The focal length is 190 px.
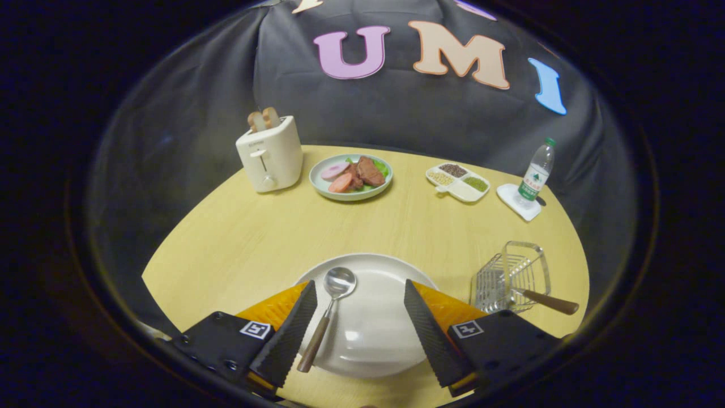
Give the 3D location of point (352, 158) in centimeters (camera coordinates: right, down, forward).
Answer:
(-4.3, -18.5, 54.5)

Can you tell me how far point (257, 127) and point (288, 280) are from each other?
42.2 centimetres

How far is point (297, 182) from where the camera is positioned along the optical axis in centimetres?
48.7

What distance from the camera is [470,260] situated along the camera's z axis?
0.284 metres

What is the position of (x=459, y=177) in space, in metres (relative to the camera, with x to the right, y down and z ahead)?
(0.268, -0.112, 0.482)

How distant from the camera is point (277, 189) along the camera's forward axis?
459 millimetres

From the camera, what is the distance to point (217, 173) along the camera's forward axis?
65.2 cm

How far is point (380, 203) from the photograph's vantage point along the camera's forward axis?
0.413 m

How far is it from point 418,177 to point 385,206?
7.09 inches

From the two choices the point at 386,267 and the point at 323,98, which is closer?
the point at 386,267

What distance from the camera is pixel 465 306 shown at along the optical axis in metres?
0.091

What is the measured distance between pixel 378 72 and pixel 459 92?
29.6cm

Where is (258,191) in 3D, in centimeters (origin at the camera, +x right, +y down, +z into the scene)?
(-29.1, -6.2, 43.8)

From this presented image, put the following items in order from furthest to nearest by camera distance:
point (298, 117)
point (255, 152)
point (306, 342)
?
point (298, 117) → point (255, 152) → point (306, 342)

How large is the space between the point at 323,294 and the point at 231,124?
35.39 inches

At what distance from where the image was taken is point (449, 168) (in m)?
0.526

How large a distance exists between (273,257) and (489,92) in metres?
0.832

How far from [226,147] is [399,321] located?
968 mm

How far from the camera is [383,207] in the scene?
0.401 meters

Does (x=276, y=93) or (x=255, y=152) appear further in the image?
(x=276, y=93)

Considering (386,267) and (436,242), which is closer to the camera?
(386,267)

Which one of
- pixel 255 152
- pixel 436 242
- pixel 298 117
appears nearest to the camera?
pixel 436 242

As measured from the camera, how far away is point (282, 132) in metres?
0.368
